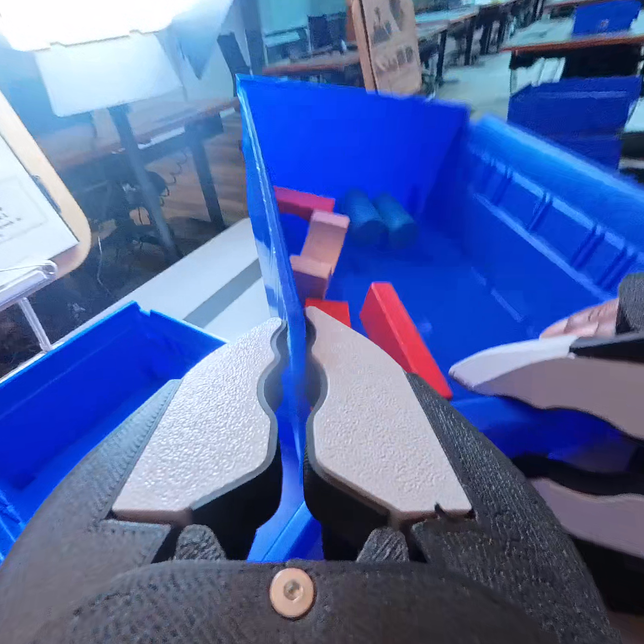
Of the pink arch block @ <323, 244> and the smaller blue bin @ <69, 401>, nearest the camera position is the pink arch block.
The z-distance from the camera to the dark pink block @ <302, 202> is 31.4 cm.
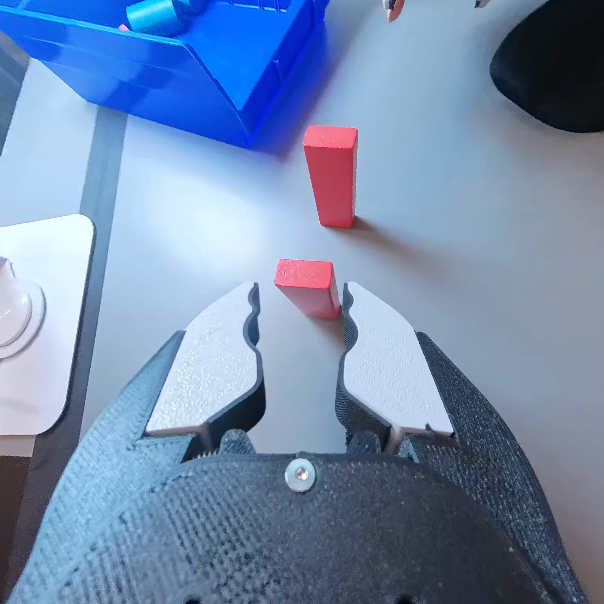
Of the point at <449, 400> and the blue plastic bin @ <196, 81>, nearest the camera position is the point at <449, 400>.
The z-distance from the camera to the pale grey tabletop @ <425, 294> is 20.3 cm.
